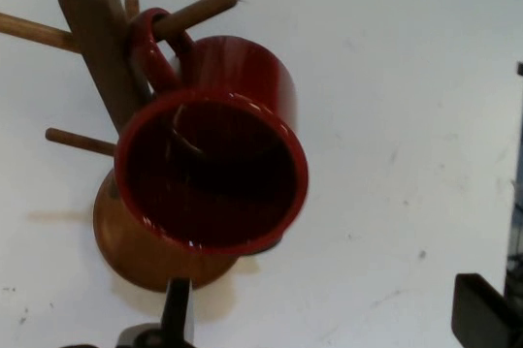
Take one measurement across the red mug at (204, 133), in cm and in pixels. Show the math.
Physical span ~ 8.6 cm
Opposite edges: (128, 124), (300, 145)
Span in the image = sqrt((300 - 128)**2 + (145 - 124)**2) = 173 px
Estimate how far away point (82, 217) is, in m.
0.557
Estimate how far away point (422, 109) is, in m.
0.574
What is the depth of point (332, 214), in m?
0.539
